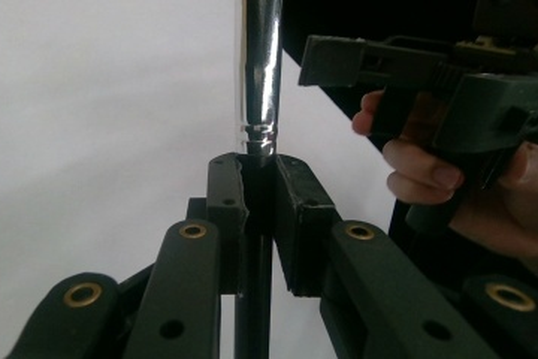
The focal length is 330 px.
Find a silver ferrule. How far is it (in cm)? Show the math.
Position in the image: (265, 59)
Endpoints: (236, 78), (280, 78)
Size in pixels = 280 - 236 = 44 px
Real size ≈ 1.1 cm
Distance = focal length * real size / size in pixels = 330 * 1.1 / 44 = 8.3 cm
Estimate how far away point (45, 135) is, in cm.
18.3
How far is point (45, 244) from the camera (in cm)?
15.3
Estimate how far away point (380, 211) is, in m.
0.368
